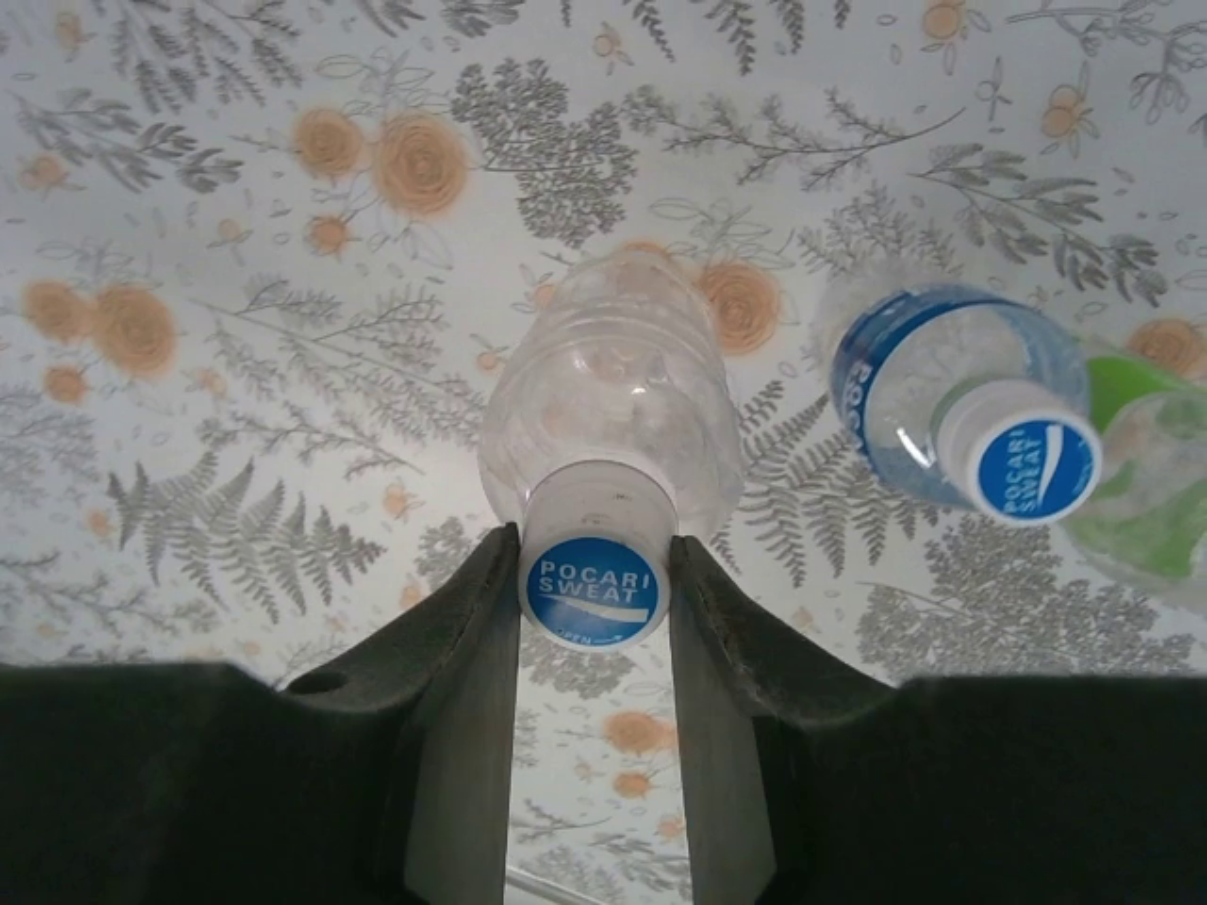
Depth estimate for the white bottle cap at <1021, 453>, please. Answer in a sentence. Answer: Measured from the camera, the white bottle cap at <1021, 453> is 16.6 centimetres away.
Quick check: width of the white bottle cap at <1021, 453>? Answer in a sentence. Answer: To grasp the white bottle cap at <1021, 453>, the gripper must open about 3.5 centimetres.
